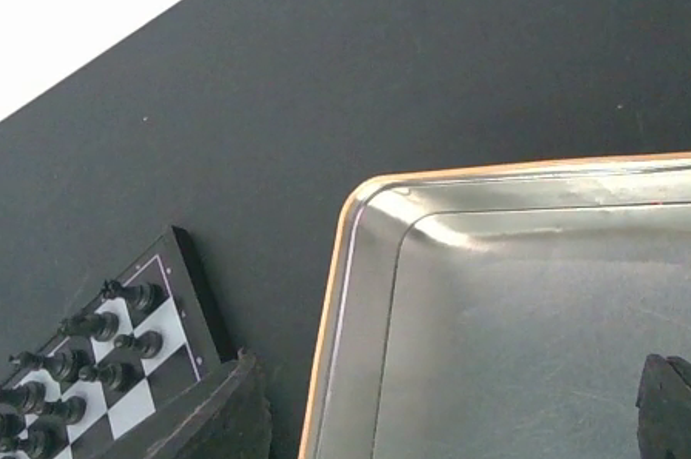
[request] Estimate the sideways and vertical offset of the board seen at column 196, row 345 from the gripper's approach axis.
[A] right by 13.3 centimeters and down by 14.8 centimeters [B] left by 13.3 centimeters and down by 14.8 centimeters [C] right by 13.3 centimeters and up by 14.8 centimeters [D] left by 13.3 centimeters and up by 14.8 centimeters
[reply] [B] left by 13.3 centimeters and down by 14.8 centimeters
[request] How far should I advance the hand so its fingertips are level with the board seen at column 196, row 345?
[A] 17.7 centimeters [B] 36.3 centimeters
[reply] [A] 17.7 centimeters
